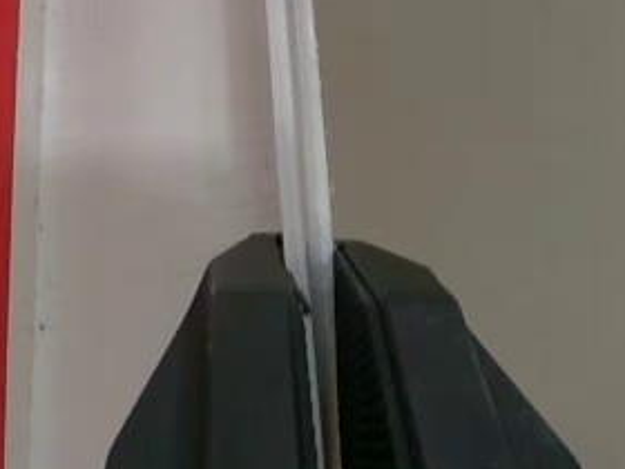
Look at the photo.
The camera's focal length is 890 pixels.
Farther one, the point at column 172, row 126 or the point at column 327, row 385? Use a full sentence.
Answer: Of the two, the point at column 172, row 126 and the point at column 327, row 385, the farther is the point at column 172, row 126.
Looking at this photo, what's the depth of the point at column 226, row 41? Use a full sentence.
Answer: The point at column 226, row 41 lies at roughly 13.8 centimeters from the camera.
What's the range from the camera to the point at column 206, row 197? Use a full sentence.
Answer: The distance between the lens and the point at column 206, row 197 is 12.7 centimeters.
Depth reading at the point at column 81, row 190? Use a full sentence.
Answer: By my estimate, the point at column 81, row 190 is 12.9 centimeters from the camera.
Need the closer of the point at column 126, row 441 and the point at column 159, row 3 to the camera. Use a full sentence.
Answer: Between the point at column 126, row 441 and the point at column 159, row 3, the lens is nearest to the point at column 126, row 441.
Find the real distance, not the image one, between the point at column 226, row 41 and the point at column 206, row 197. Use a full sentence.
Answer: In the real scene, the point at column 226, row 41 and the point at column 206, row 197 are separated by 2.8 centimeters, point to point.
